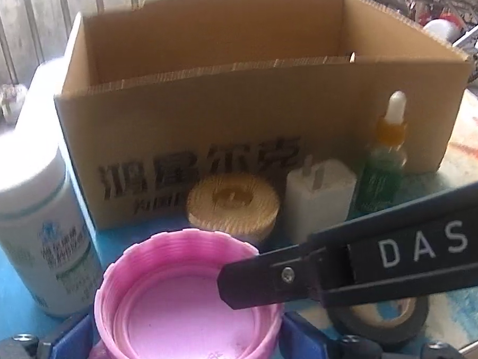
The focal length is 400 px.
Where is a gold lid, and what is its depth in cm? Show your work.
Location: (240, 206)
Edges: (190, 192), (277, 214)
Span in pixels = √((277 − 190)² + (214 − 192)²) = 90 px
True span ≈ 5.6 cm
Distance from the camera = focal length × true span / span in pixels = 400 × 5.6 / 90 = 24.9 cm
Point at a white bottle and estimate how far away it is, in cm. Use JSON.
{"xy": [18, 180], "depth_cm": 17.0}
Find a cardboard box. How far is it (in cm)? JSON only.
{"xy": [175, 92], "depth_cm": 22.3}
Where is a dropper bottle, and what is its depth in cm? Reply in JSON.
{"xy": [387, 159], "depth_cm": 23.9}
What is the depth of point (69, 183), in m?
0.200
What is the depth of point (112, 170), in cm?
25.5
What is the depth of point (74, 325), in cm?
12.1
